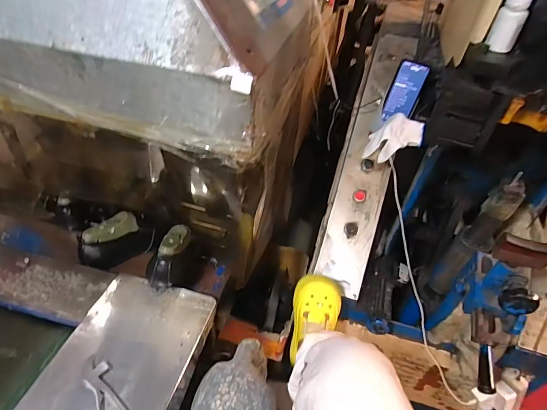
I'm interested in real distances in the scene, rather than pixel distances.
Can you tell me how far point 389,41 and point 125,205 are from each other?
0.853 metres

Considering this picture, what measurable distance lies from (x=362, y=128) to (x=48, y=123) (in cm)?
74.7

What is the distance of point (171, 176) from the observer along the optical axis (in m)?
0.786

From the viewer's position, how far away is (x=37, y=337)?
0.674 metres

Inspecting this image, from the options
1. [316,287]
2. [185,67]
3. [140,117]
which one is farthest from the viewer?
[316,287]

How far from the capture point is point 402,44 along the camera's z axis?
3.550 feet

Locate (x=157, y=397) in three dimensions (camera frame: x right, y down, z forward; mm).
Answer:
(-192, 320, 596)

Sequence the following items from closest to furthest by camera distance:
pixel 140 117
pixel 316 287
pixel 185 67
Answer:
pixel 185 67, pixel 140 117, pixel 316 287

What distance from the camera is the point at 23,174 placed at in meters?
0.913

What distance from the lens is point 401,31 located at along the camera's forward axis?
1.110 metres

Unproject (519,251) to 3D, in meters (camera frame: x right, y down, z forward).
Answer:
(0.406, 0.078, 0.614)

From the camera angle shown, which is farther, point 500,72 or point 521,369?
point 521,369

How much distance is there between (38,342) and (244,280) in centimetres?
43.4

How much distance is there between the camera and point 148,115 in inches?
26.32

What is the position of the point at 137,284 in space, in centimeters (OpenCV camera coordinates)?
(-28.9, 16.9, 77.6)

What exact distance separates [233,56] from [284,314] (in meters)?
0.875

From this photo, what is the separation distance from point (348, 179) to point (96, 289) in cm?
66.5

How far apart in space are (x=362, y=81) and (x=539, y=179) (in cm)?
53.5

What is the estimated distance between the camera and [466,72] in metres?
0.759

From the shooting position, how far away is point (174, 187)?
0.805 meters

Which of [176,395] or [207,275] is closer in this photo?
[176,395]

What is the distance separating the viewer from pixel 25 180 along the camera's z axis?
3.071 feet

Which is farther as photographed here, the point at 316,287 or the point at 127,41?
the point at 316,287
